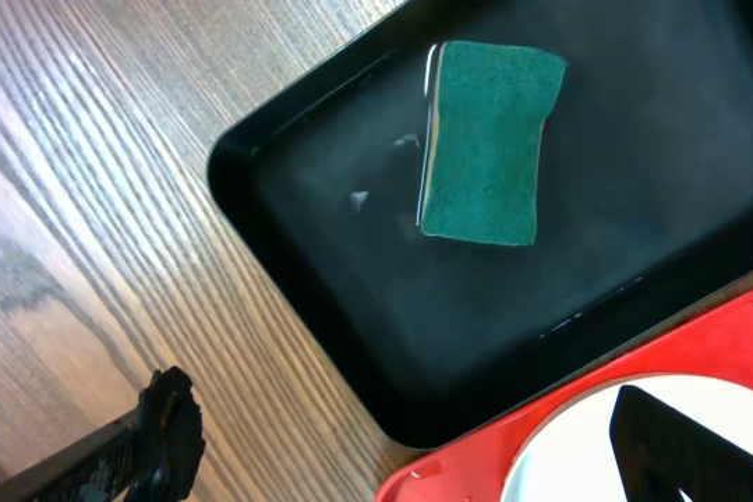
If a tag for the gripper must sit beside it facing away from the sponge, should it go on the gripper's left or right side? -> left
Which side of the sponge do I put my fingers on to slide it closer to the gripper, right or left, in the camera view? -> right
